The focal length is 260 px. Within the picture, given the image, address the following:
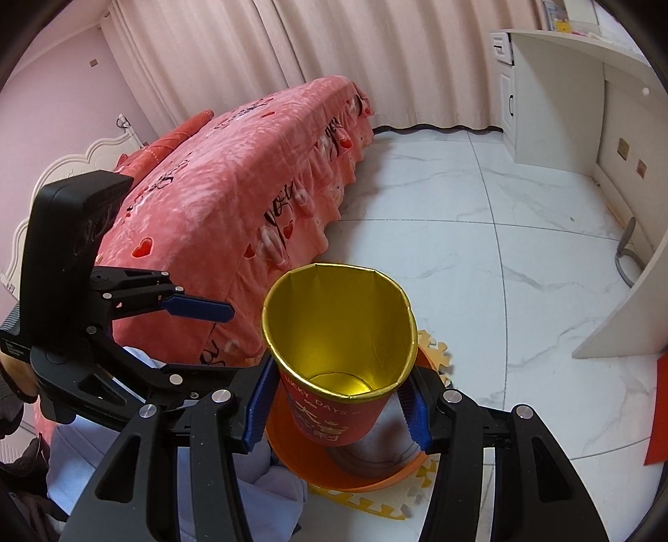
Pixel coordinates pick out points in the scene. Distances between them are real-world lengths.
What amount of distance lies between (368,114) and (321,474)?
1.433 metres

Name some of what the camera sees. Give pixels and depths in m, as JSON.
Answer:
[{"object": "red cup", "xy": [334, 421], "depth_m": 0.096}, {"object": "bed", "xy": [234, 187], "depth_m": 0.484}]

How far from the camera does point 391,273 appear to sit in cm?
80.9

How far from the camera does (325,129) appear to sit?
796 mm

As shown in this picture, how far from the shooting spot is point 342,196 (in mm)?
991

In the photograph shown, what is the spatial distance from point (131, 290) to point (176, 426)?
13.5 cm

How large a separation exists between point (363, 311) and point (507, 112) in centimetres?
146.9

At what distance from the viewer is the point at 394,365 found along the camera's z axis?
0.111 m

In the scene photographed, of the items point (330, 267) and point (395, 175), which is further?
point (395, 175)

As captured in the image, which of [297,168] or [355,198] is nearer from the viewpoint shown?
[297,168]

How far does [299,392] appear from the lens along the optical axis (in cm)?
8.8

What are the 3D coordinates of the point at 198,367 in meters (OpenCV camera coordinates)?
(-0.073, 0.046, 0.122)

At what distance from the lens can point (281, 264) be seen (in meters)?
0.623

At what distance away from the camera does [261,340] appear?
55.7 centimetres

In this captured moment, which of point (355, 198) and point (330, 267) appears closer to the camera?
point (330, 267)

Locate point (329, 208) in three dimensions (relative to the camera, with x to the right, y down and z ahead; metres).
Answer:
(-0.012, -0.259, 0.875)

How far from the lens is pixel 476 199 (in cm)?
90.2

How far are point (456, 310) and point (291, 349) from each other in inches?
25.50
